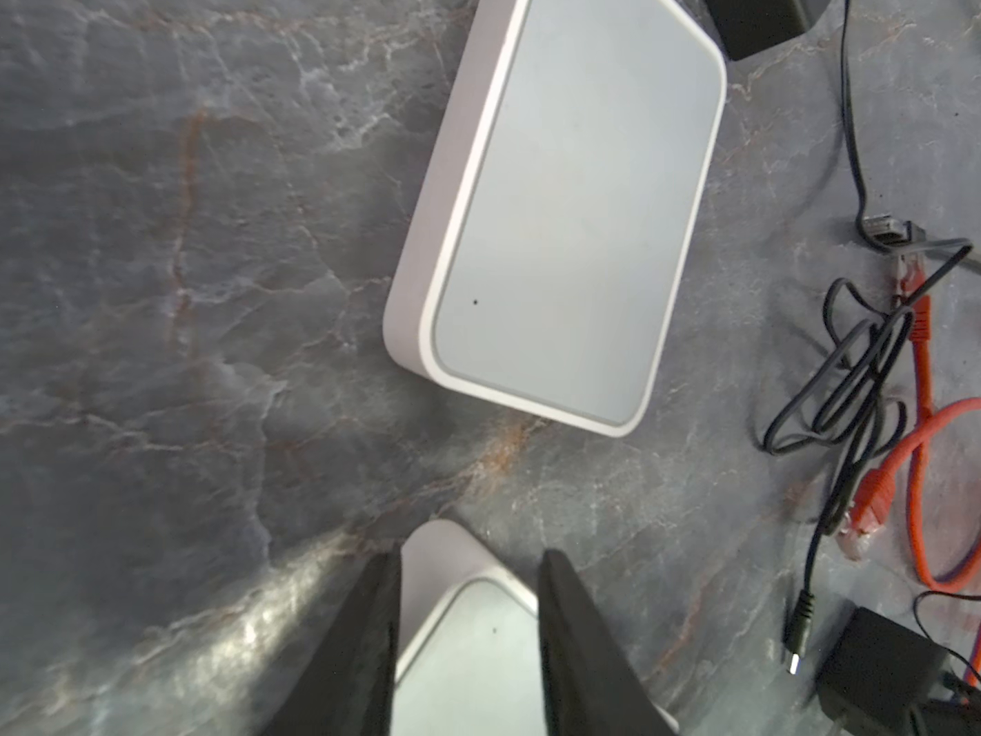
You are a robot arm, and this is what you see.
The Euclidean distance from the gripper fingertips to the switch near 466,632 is 16 mm.
